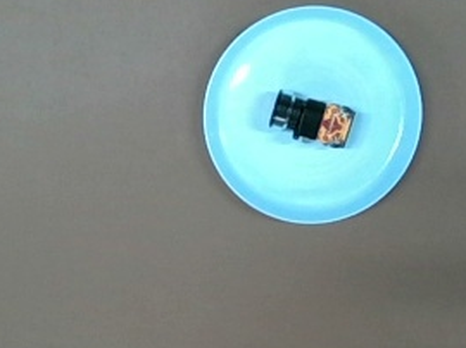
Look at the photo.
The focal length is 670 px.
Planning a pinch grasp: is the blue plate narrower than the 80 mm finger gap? no
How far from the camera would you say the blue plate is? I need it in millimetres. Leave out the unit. 575
